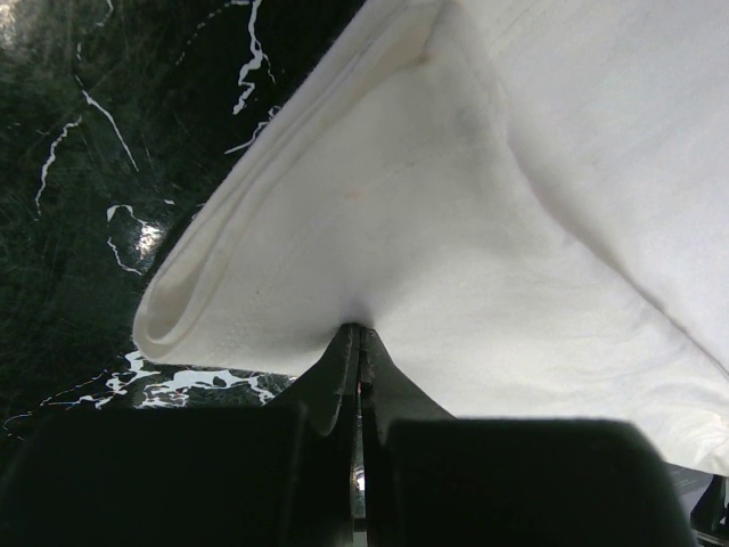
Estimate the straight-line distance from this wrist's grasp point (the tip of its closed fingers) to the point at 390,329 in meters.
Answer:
0.01

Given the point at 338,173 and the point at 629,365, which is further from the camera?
the point at 629,365

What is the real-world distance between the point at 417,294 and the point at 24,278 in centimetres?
10.4

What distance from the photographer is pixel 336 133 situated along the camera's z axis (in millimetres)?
95

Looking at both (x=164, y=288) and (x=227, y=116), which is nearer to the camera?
(x=227, y=116)

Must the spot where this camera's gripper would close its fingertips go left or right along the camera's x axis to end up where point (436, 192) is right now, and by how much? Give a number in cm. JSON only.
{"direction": "right", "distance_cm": 2.0}

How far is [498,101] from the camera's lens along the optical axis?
0.10 meters

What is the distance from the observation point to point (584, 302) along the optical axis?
160 mm

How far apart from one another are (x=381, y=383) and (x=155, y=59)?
0.07m

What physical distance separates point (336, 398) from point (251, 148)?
5.3cm

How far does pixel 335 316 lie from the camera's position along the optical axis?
0.14 meters

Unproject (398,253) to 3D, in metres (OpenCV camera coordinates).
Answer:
(0.009, -0.007, 0.126)

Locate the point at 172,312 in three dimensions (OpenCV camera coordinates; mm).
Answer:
(-54, 10, 122)

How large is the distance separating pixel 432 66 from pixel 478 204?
0.134 ft

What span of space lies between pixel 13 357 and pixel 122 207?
0.07 metres

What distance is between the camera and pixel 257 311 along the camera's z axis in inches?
5.14

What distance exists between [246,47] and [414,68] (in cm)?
3.2

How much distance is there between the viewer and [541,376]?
0.20m

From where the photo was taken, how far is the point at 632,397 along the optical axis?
9.84 inches

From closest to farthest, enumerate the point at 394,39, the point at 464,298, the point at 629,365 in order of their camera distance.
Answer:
the point at 394,39 → the point at 464,298 → the point at 629,365

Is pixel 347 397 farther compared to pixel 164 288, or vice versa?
pixel 164 288

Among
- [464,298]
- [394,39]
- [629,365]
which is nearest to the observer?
[394,39]

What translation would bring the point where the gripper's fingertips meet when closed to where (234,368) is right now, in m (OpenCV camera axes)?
(-0.044, 0.012, 0.004)

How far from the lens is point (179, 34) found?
74 mm

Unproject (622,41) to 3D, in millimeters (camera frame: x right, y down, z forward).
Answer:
(54, -50, 93)

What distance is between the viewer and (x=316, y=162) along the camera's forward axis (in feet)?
0.32

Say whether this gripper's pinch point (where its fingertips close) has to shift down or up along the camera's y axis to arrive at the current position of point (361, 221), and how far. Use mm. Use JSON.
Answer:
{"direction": "up", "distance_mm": 34}
